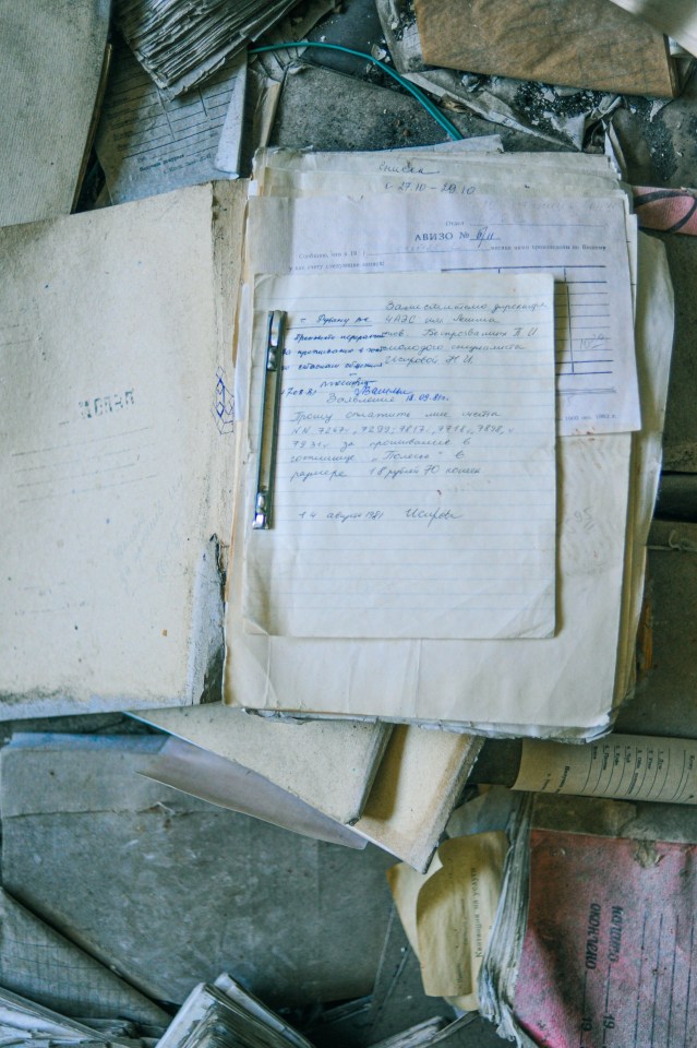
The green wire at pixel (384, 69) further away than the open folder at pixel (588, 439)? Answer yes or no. yes
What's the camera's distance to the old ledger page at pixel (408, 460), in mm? around 601 mm
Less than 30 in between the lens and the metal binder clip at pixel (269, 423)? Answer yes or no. yes
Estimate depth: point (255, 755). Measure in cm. around 70.7 cm
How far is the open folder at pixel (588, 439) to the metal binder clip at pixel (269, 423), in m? around 0.170 m
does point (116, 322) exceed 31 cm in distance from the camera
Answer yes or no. yes
